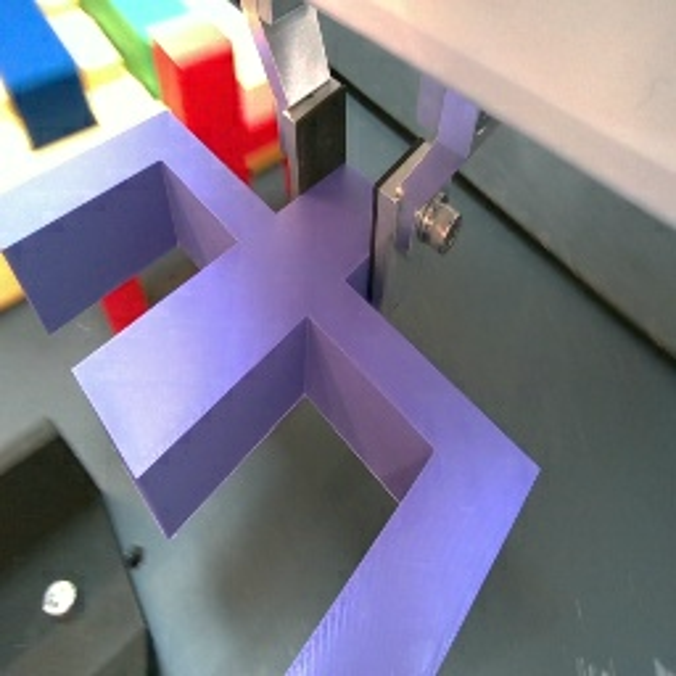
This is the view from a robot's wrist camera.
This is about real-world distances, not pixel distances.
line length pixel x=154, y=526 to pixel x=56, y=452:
0.048 meters
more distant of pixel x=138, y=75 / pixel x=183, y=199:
pixel x=138, y=75
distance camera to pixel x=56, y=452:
0.156 meters
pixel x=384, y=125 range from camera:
0.352 meters
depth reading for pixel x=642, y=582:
0.177 meters
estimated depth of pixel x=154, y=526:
0.183 meters
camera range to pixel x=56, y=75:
0.217 meters
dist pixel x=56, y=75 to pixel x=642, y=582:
0.338 meters
